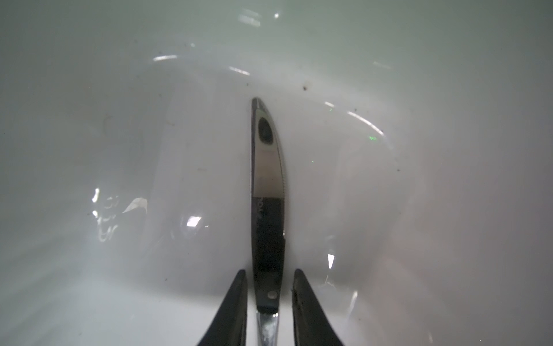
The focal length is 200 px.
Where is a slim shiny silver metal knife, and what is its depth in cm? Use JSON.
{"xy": [268, 177], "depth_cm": 7.8}
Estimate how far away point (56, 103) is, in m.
0.07
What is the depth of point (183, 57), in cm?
7.1
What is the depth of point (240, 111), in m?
0.08
